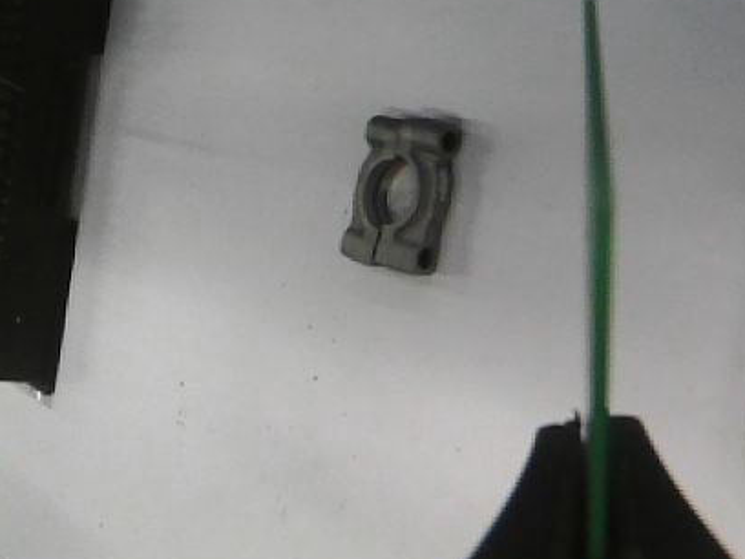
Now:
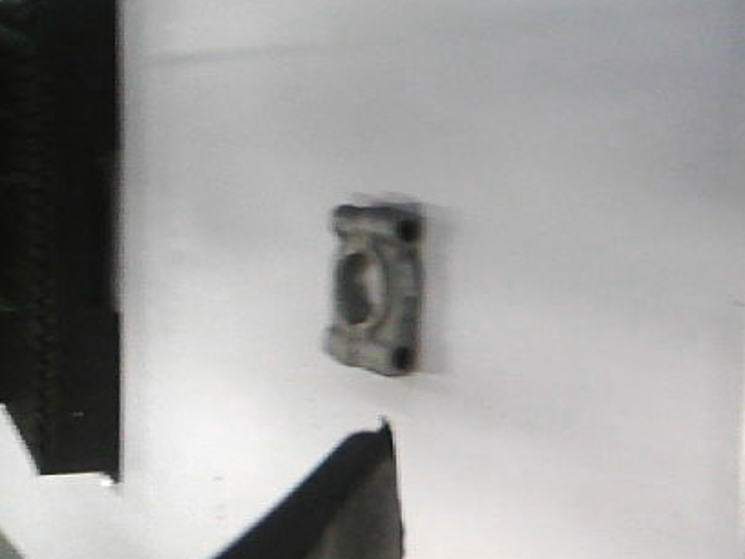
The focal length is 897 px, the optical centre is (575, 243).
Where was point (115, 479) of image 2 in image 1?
[49, 391]
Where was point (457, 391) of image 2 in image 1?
[481, 294]
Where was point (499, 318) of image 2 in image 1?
[536, 227]
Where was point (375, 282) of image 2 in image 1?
[407, 188]
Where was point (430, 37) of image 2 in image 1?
out of view
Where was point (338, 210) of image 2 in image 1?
[374, 120]
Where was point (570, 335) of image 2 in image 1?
hidden
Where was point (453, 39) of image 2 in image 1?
out of view
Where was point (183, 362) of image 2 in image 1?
[153, 268]
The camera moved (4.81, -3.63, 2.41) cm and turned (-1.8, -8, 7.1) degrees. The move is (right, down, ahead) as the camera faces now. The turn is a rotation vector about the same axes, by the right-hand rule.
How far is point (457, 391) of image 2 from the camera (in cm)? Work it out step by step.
Match in image 1: (481, 294)
Lens distortion: small
Corrected for the turn = (481, 294) rotated by (1.8, 8, -7.1) degrees = (612, 269)
Parallax in x = 612 - 457 = 155 px
Pixels from centre = 612 - 575 = 37 px
Depth = (focal length * move right - pixels from centre * move ahead) / parallax = (897 * 4.81 - 37 * 2.41) / 155 = (4314.57 - 89.17) / 155 = 4225.4 / 155 = 27.3 cm
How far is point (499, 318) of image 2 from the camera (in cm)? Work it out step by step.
Match in image 1: (536, 227)
Lens distortion: small
Corrected for the turn = (536, 227) rotated by (1.8, 8, -7.1) degrees = (658, 196)
Parallax in x = 658 - 499 = 159 px
Pixels from centre = 658 - 575 = 83 px
Depth = (focal length * move right - pixels from centre * move ahead) / parallax = (897 * 4.81 - 83 * 2.41) / 159 = (4314.57 - 200.03) / 159 = 4114.54 / 159 = 25.9 cm
